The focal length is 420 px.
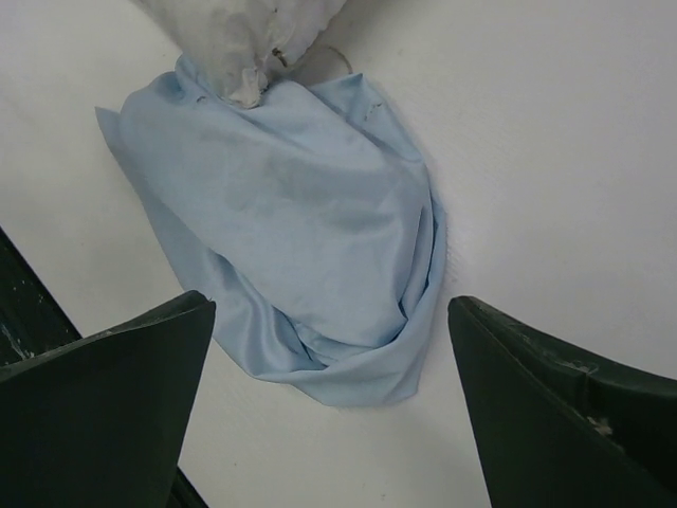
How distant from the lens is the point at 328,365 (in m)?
0.361

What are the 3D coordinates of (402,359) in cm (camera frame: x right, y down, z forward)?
(5.3, 8.6, 32.8)

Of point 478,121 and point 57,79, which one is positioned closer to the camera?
point 478,121

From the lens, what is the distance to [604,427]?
6.4cm

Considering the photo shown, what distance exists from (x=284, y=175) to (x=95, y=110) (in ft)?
0.916

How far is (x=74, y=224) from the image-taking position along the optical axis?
1.605 feet

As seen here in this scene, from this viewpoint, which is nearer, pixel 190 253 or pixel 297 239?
pixel 297 239

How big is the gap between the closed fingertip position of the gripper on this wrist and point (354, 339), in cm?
18.4

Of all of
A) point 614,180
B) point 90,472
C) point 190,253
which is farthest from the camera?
point 190,253

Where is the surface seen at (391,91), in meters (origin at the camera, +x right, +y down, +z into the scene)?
(0.055, -0.155, 0.403)

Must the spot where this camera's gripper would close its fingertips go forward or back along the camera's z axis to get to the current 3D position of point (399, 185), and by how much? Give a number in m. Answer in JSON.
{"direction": "forward", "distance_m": 0.177}

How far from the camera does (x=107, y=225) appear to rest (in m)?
0.476

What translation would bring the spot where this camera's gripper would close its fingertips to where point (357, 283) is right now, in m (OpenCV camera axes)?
(0.019, 0.007, 0.178)

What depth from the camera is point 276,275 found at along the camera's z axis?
35.3cm

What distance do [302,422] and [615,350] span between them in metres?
0.273

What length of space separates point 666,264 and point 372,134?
0.261 metres

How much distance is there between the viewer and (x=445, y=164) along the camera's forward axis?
0.381 meters

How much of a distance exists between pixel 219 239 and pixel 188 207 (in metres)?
0.043

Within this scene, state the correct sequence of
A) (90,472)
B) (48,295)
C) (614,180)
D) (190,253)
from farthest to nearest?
(48,295) > (190,253) > (614,180) > (90,472)

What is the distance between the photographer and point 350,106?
392 millimetres

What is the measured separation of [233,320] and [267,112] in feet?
0.608

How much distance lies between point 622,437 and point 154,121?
0.411 m

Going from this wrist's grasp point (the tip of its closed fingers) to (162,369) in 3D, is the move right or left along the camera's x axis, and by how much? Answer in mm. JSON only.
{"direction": "left", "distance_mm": 43}

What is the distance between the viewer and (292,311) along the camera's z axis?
34.8 centimetres

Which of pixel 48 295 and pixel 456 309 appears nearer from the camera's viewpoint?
pixel 456 309

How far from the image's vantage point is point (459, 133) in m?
0.381

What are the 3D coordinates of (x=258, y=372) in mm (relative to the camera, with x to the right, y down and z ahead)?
(-65, 102, 349)
